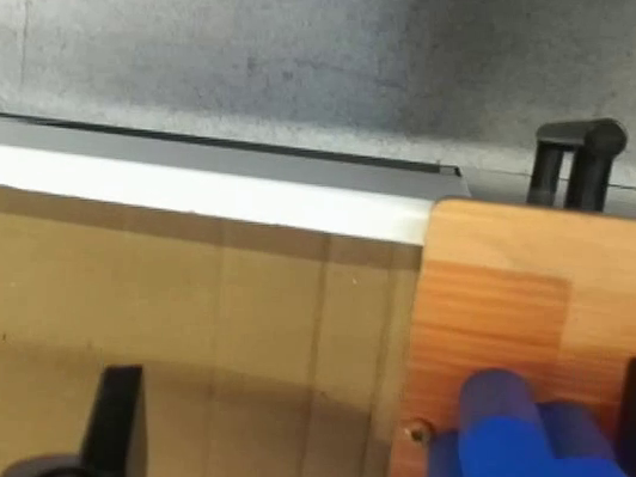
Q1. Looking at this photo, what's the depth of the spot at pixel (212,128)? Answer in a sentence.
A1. That's 87.3 cm.

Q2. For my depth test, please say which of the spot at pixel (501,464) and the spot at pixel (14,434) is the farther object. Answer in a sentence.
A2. The spot at pixel (14,434) is further away.

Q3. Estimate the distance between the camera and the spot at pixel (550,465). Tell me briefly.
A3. Close to 19.5 cm.

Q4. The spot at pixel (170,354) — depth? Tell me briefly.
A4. About 35.4 cm from the camera.

